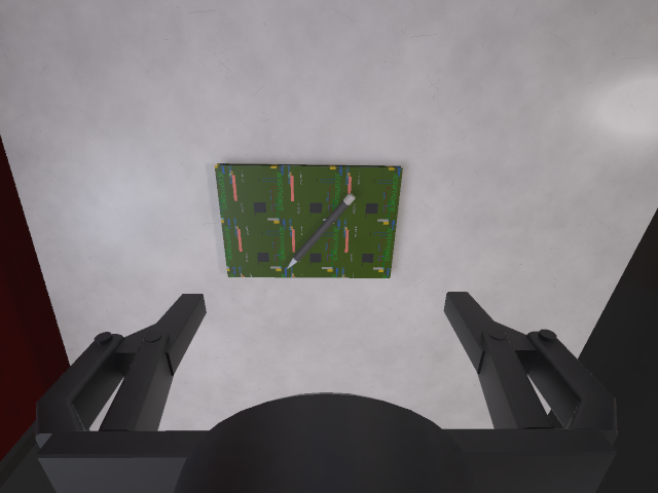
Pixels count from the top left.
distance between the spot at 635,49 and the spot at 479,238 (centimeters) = 22.3
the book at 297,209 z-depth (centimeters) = 37.1
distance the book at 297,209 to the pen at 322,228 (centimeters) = 3.4
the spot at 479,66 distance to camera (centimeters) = 32.6
